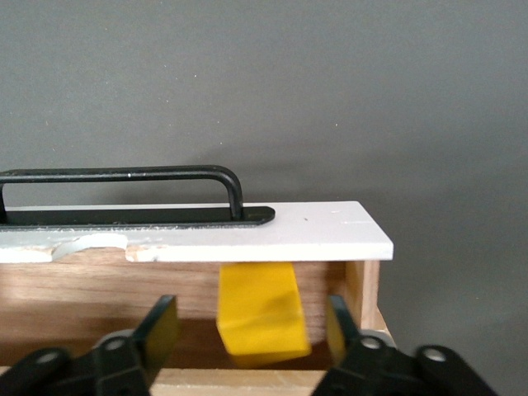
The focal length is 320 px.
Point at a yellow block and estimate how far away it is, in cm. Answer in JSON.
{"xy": [261, 325], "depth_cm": 18.2}
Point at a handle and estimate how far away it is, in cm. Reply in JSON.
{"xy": [213, 172], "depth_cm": 19.9}
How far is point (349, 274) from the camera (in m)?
0.217
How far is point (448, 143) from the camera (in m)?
0.329
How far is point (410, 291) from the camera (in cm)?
37.8
